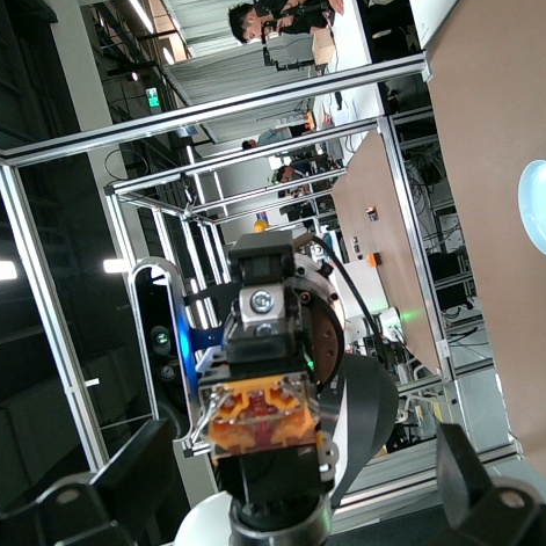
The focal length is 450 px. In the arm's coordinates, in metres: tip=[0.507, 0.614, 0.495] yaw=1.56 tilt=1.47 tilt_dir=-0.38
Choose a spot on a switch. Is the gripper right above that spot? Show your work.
Switch: pixel (260, 413)
Spot straight below the gripper: (308, 433)
Offset right in the image ~ -0.011 m
Offset up in the image ~ 0.015 m
Image right, in the arm's axes = (cos(yaw), sin(yaw)) = (cos(1.56), sin(1.56)) = (0.011, 1.000)
Image up, in the arm's axes = (-sin(yaw), cos(yaw)) = (-1.000, 0.011)
Move = offset right * image right + offset up * image up = -0.011 * (0.011, 1.000) + 0.015 * (-1.000, 0.011) = (-0.015, -0.011) m
New position = tip + move = (0.507, 0.614) + (-0.015, -0.011) = (0.492, 0.603) m
Length of the move = sqrt((-0.015)**2 + (-0.011)**2) = 0.019 m
Lined up (within 0.02 m)? 0.019 < 0.02, so yes
